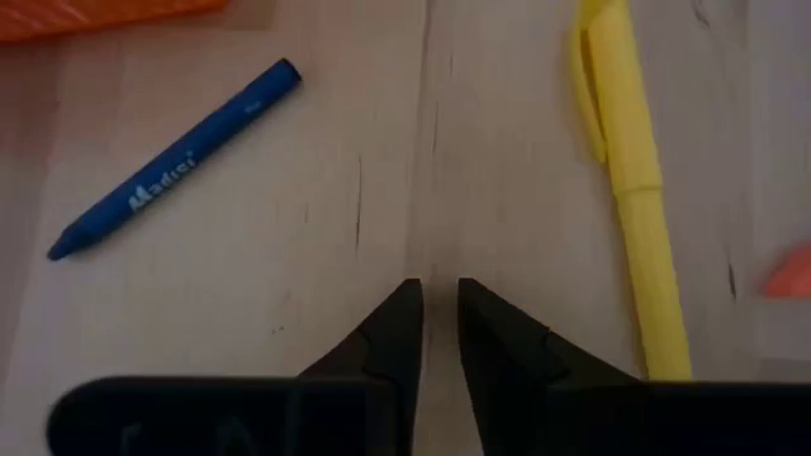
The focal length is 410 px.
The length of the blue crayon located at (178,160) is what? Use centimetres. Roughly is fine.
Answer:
8
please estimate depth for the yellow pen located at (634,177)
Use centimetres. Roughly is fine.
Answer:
10
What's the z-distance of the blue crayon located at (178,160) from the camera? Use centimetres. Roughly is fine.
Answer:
11
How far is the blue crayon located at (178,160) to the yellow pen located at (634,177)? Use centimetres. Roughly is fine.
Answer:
12
